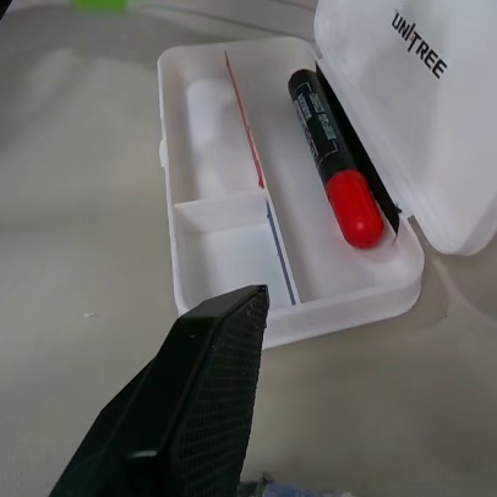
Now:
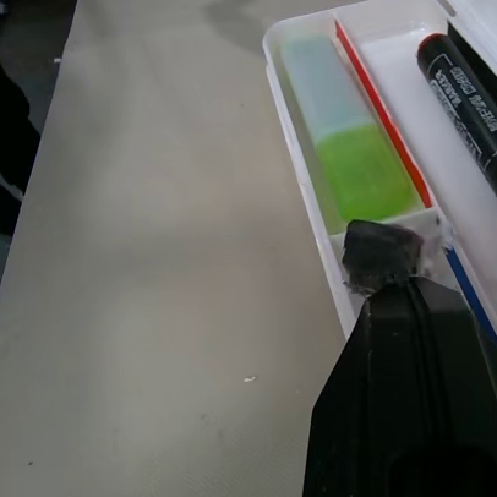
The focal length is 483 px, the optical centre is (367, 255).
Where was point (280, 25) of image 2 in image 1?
[174, 51]
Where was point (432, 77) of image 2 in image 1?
[295, 99]
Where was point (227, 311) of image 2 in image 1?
[85, 261]
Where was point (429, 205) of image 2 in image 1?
[262, 187]
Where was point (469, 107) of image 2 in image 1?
[316, 121]
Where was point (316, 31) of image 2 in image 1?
[208, 59]
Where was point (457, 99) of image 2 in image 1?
[309, 115]
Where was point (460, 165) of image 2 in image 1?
[305, 168]
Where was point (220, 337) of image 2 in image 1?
[75, 279]
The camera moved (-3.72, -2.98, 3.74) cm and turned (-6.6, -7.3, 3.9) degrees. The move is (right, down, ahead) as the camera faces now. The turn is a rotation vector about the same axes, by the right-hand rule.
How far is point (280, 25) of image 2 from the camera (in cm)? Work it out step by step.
In image 1: (174, 51)
Lens distortion: small
Corrected for the turn = (174, 51) rotated by (6.6, 7.3, -3.9) degrees = (219, 5)
Disparity in x = 219 - 280 = -61 px
Pixels from centre = 219 - 367 = -148 px
Depth = (focal length · move right - pixels from centre · move ahead) / disparity = (483 · (-3.72) - (-148) · 3.74) / (-61) = (-1796.76 - (-553.52)) / (-61) = -1243.24 / (-61) = 20.4 cm
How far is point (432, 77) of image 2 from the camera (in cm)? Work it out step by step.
In image 1: (295, 99)
Lens distortion: small
Corrected for the turn = (295, 99) rotated by (6.6, 7.3, -3.9) degrees = (343, 41)
Disparity in x = 343 - 432 = -89 px
Pixels from centre = 343 - 367 = -24 px
Depth = (focal length · move right - pixels from centre · move ahead) / disparity = (483 · (-3.72) - (-24) · 3.74) / (-89) = (-1796.76 - (-89.76)) / (-89) = -1707 / (-89) = 19.2 cm
